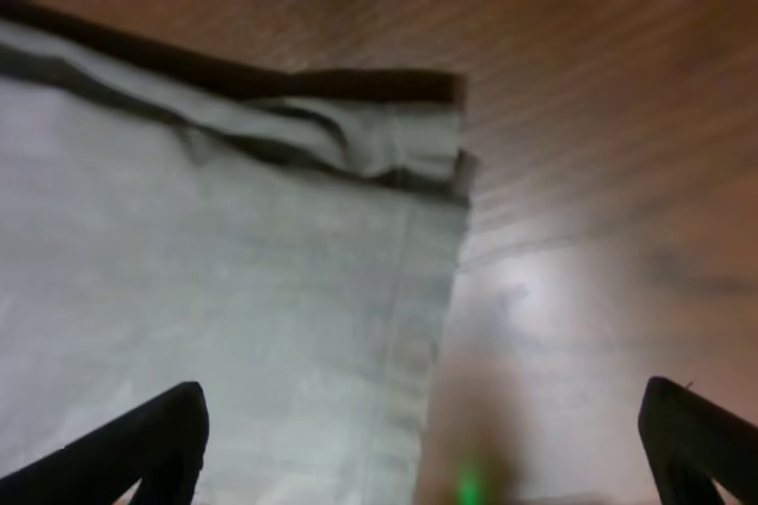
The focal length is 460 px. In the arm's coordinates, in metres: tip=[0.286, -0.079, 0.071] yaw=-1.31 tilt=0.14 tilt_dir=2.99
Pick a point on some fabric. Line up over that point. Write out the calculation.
Fabric: at (188, 260)
Going straight down, the gripper lands at: (434, 222)
Error right in the image ~ -0.100 m
Error up in the image ~ -0.022 m
Image right, in the arm's axes = (cos(yaw), sin(yaw)) = (cos(-1.31), sin(-1.31)) = (0.258, -0.966)
Image up, in the arm's axes = (-sin(yaw), cos(yaw)) = (0.966, 0.258)
Move = error right * image right + error up * image up = -0.100 * (0.258, -0.966) + (-0.022) * (0.966, 0.258) = (-0.047, 0.091) m
Target = tip + move = (0.286, -0.079) + (-0.047, 0.091) = (0.239, 0.012) m
Distance to move = sqrt((-0.047)**2 + 0.091**2) = 0.102 m
Lined up before moving (within 0.02 m)? 0.102 >= 0.02, so no
